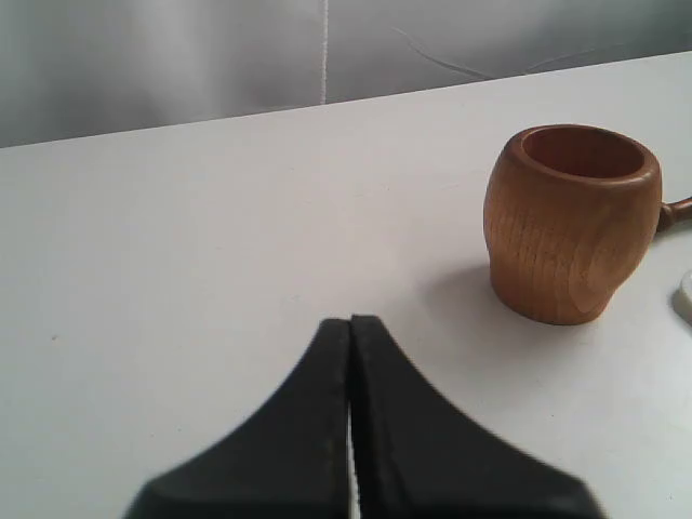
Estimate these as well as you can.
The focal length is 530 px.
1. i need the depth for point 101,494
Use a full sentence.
The range from the camera to point 101,494 is 12.6 inches.
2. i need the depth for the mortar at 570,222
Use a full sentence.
The range from the camera to the mortar at 570,222 is 10.8 inches.
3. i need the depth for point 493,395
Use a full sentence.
The range from the camera to point 493,395 is 11.9 inches.
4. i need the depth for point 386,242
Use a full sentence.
The range from the camera to point 386,242 is 16.5 inches.
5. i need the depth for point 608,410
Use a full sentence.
The range from the camera to point 608,410 is 11.4 inches.
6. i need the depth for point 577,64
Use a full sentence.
The range from the camera to point 577,64 is 30.8 inches.
